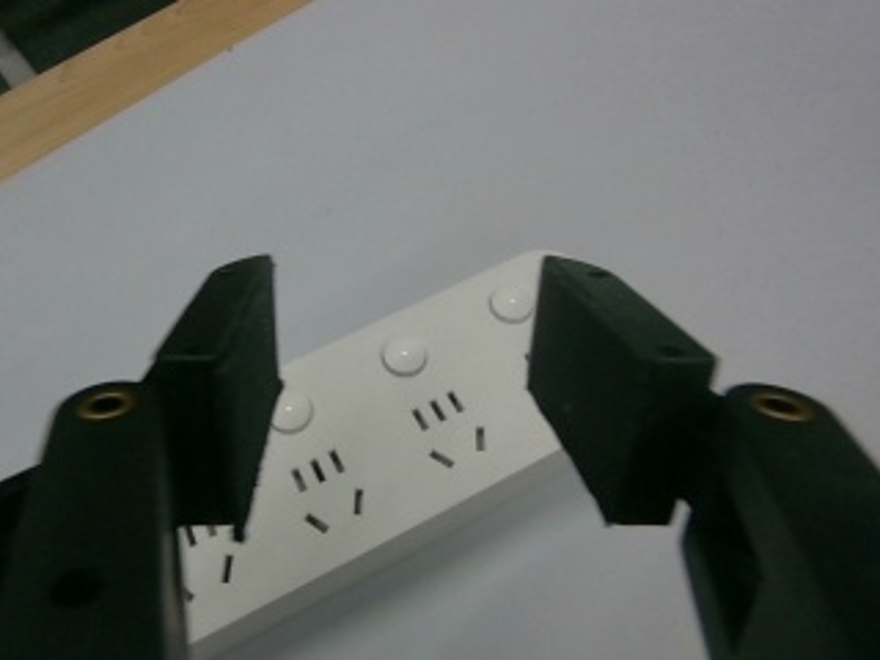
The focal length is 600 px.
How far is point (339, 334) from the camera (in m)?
0.244
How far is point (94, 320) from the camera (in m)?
0.256
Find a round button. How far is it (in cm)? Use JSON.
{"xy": [405, 350], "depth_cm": 19.9}
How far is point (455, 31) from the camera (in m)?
0.339
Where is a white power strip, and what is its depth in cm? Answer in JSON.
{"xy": [413, 438], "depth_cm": 18.5}
